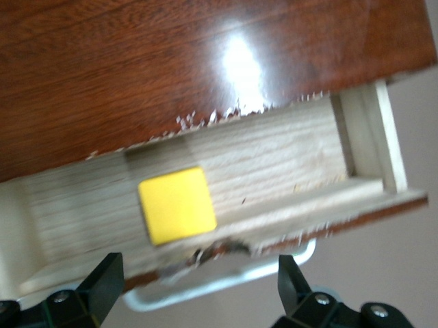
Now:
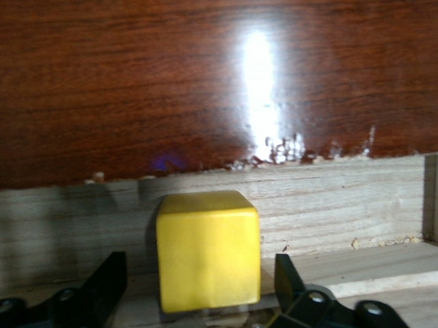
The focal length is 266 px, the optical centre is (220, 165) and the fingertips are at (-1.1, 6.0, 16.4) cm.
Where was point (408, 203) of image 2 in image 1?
[331, 152]
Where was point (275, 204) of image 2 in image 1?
[228, 170]
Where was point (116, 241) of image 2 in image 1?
[121, 216]
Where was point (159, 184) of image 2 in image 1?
[143, 170]
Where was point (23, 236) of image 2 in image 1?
[60, 222]
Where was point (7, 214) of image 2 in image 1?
[47, 210]
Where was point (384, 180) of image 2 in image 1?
[307, 138]
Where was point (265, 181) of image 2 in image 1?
[218, 155]
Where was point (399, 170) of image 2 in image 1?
[316, 128]
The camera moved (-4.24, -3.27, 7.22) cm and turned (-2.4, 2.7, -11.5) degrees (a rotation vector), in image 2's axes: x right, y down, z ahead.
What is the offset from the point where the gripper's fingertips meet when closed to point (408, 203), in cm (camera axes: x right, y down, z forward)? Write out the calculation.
Match in image 1: (331, 152)
Lens distortion: small
Without the rotation = (331, 152) rotated by (2.4, -2.7, 11.5) degrees = (318, 162)
Parallax in x = 318 - 408 = -90 px
Pixels from centre = 318 - 220 = 98 px
Depth = (focal length * move right - pixels from centre * move ahead) / parallax = (266 * (-4.24) - 98 * 7.22) / (-90) = (-1127.84 - 707.56) / (-90) = -1835.4 / (-90) = 20.4 cm
Right of the camera: about 14.6 cm
Down from the camera: about 3.0 cm
From the fingertips = (right, down, depth) - fingertips = (14.6, 3.0, 20.4) - (-1.1, 6.0, 16.4) = (15.7, -3.0, 4.0) cm
Is that point where the fingertips would close? no
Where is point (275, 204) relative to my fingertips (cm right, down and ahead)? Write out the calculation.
Match in image 1: (228, 170)
Lens distortion: small
Without the rotation = (228, 170) rotated by (2.4, -2.7, 11.5) degrees = (216, 159)
Parallax in x = 216 - 275 = -59 px
Pixels from centre = 216 - 220 = -4 px
Depth = (focal length * move right - pixels from centre * move ahead) / parallax = (266 * (-4.24) - (-4) * 7.22) / (-59) = (-1127.84 - (-28.88)) / (-59) = -1098.96 / (-59) = 18.6 cm
Right of the camera = (x - centre x) * depth / focal length = (275 - 220) * 18.6 / 266 = 3.8 cm
Down from the camera = (y - centre y) * depth / focal length = (204 - 165) * 18.6 / 266 = 2.7 cm
From the fingertips = (right, down, depth) - fingertips = (3.8, 2.7, 18.6) - (-1.1, 6.0, 16.4) = (4.9, -3.3, 2.2) cm
Is that point where the fingertips would close? no
